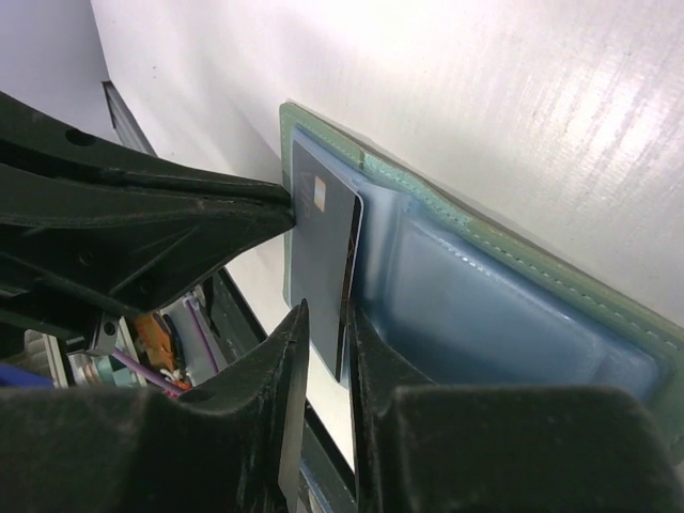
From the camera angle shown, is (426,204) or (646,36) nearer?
(646,36)

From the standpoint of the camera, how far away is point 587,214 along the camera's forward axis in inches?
3.15

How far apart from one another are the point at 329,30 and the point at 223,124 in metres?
0.122

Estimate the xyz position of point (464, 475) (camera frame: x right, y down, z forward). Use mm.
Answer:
(9, 15, 30)

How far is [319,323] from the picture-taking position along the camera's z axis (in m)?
0.177

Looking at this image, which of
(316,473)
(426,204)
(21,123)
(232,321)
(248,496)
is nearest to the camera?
(248,496)

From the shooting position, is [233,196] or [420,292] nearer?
[420,292]

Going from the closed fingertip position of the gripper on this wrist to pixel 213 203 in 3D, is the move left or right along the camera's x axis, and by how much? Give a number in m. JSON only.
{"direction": "left", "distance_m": 0.044}

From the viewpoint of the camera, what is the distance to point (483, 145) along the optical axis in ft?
0.312

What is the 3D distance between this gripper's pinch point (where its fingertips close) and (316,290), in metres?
0.024

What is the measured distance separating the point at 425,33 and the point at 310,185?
70 millimetres

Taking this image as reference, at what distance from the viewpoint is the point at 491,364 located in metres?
0.102

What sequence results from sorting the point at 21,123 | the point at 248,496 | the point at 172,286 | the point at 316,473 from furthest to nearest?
the point at 316,473 > the point at 172,286 > the point at 21,123 > the point at 248,496

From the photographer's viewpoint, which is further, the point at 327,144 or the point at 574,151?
the point at 327,144

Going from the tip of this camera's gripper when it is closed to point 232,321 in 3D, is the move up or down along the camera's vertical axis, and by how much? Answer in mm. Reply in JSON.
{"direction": "down", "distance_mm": 37}

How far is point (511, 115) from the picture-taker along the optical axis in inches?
3.42

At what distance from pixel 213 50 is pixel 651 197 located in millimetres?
209

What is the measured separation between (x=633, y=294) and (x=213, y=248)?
14.9cm

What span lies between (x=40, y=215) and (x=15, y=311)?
49 mm

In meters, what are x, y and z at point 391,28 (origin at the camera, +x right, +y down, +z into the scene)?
(0.012, -0.059, 0.107)

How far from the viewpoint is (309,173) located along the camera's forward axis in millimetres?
154

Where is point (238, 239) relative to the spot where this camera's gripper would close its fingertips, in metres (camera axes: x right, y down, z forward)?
(-0.038, -0.028, 0.027)

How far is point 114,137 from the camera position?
2.126ft

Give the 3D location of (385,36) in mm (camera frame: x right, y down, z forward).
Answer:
(11, -58, 110)

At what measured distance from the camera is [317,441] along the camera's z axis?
0.283 meters

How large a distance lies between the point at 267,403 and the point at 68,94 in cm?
67.5

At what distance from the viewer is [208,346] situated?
512 millimetres
